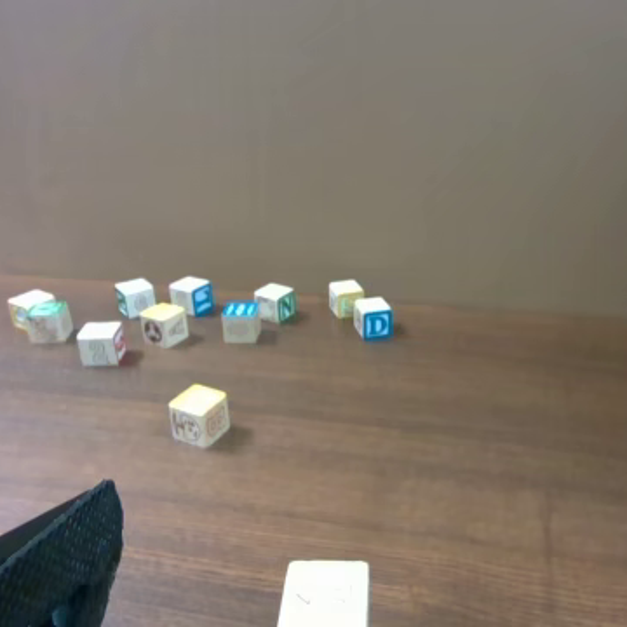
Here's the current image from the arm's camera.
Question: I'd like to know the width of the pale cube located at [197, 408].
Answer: approximately 1.5 inches

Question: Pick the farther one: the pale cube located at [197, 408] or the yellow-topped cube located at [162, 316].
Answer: the yellow-topped cube

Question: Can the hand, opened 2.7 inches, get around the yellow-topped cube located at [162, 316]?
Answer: yes

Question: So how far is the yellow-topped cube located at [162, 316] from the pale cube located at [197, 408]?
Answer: approximately 6.4 inches

